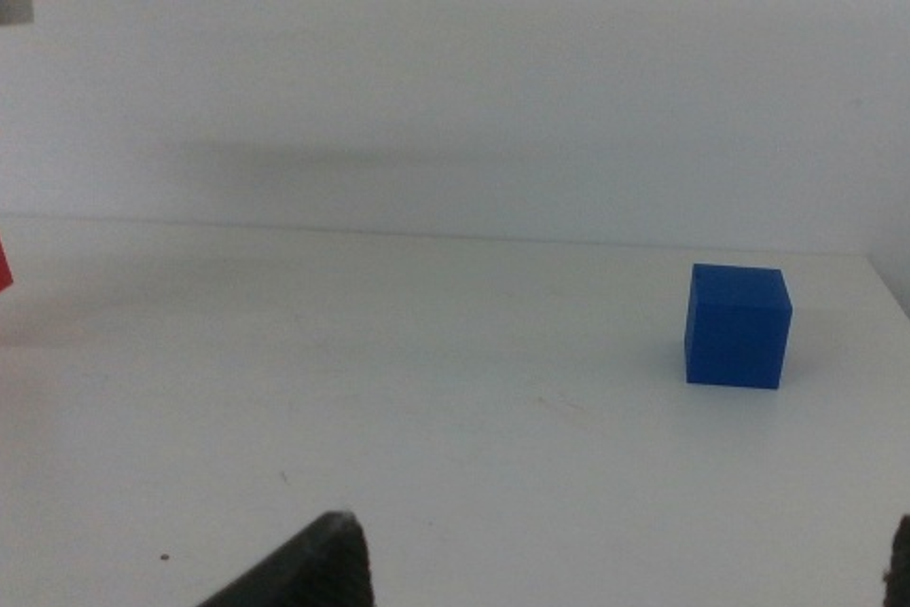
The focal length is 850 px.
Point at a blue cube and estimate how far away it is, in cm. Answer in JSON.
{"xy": [736, 329], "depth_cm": 45.1}
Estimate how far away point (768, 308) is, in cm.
44.5
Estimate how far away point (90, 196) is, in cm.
64.5
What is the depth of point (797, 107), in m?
0.598
